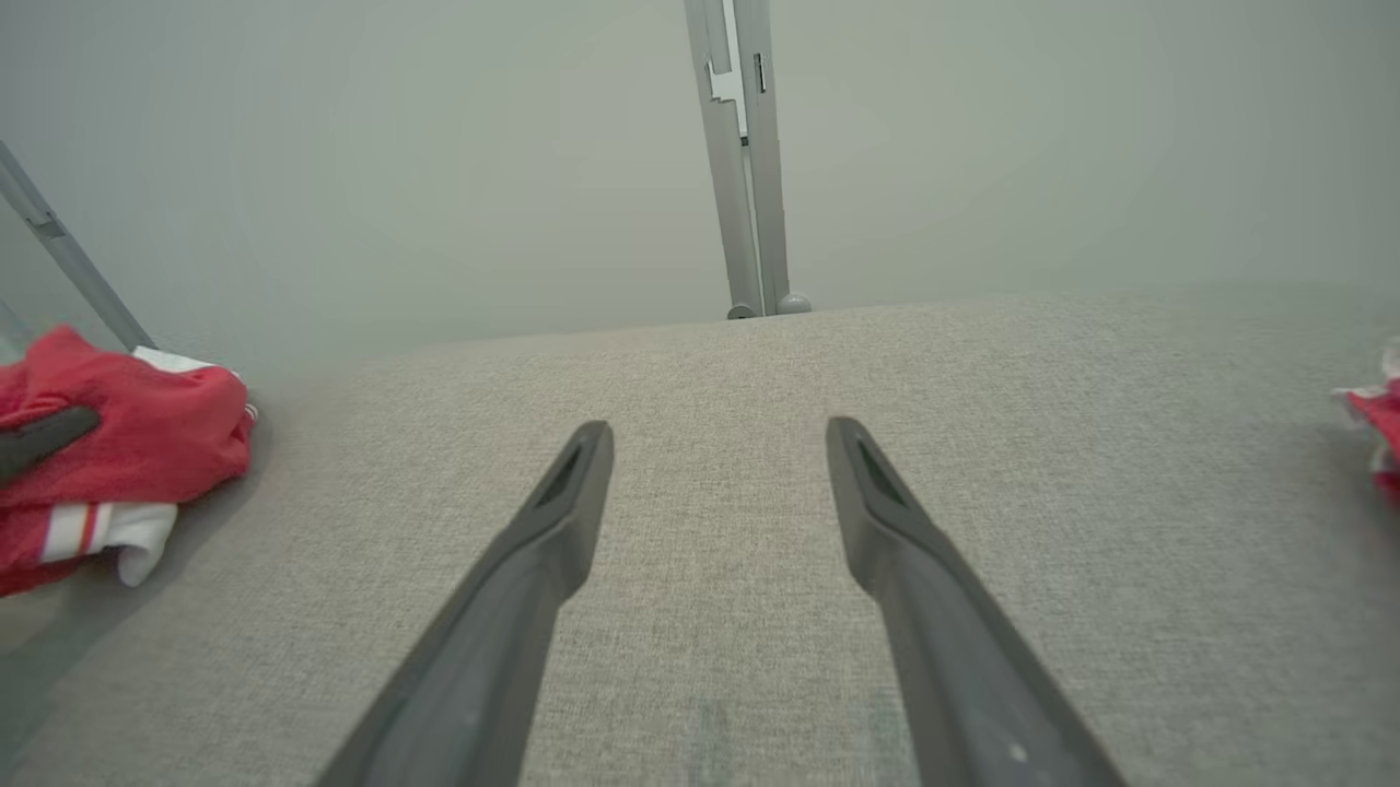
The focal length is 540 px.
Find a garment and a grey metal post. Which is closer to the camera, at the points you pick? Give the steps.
Garment: at (131, 436), depth ~ 23.3 cm
Grey metal post: at (744, 163), depth ~ 58.7 cm
Depths: 23.3 < 58.7
Closer to the camera: garment
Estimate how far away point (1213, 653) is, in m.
0.15
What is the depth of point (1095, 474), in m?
0.21
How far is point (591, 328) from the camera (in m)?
0.73
